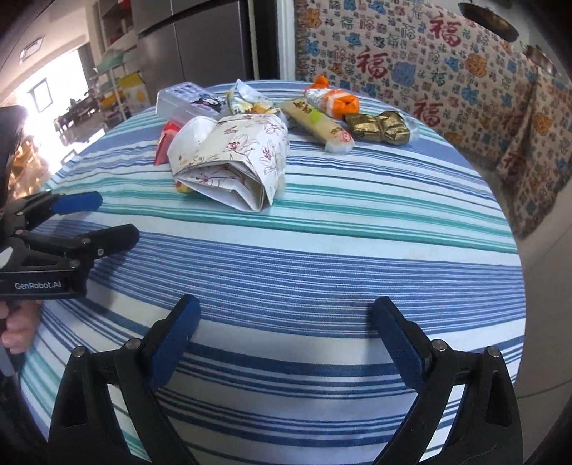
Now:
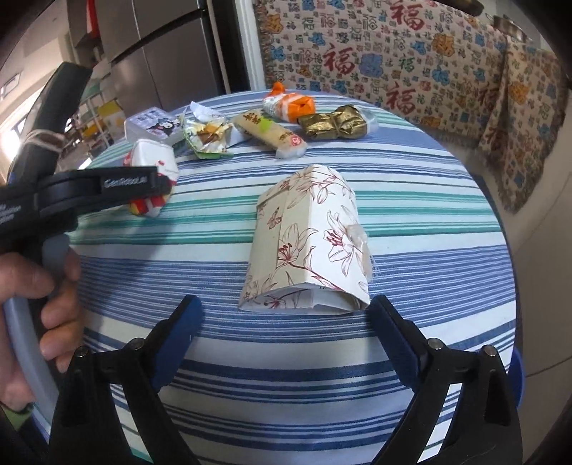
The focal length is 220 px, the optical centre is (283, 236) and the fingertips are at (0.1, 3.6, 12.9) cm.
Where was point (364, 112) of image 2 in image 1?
[408, 121]
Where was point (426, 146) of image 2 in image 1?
[459, 163]
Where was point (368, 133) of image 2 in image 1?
[409, 141]
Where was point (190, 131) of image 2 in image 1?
[237, 108]
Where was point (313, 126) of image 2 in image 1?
[360, 125]
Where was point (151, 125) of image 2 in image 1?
[194, 99]
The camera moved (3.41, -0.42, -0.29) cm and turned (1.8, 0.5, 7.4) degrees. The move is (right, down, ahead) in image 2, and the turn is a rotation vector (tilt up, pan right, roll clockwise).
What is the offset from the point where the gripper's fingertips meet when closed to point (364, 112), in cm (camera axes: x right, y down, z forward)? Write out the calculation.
In image 1: (408, 121)
Lens distortion: too large to triangulate
Depth by eye ≈ 21.3 cm
Right of the camera ≈ 9.4 cm
Down from the camera ≈ -14.4 cm
From the fingertips = (right, down, depth) - fingertips = (9.4, -14.4, 21.3) - (0.1, 3.6, 12.9) = (9.3, -18.0, 8.4) cm
Would closing now pinch that exact spot? no
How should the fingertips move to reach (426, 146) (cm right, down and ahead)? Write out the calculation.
In image 1: (459, 163)
Lens distortion: too large to triangulate
Depth by eye ≈ 22.2 cm
Right of the camera ≈ 18.4 cm
Down from the camera ≈ -11.5 cm
From the fingertips = (right, down, depth) - fingertips = (18.4, -11.5, 22.2) - (0.1, 3.6, 12.9) = (18.3, -15.1, 9.3) cm
Would closing now pinch that exact spot? no
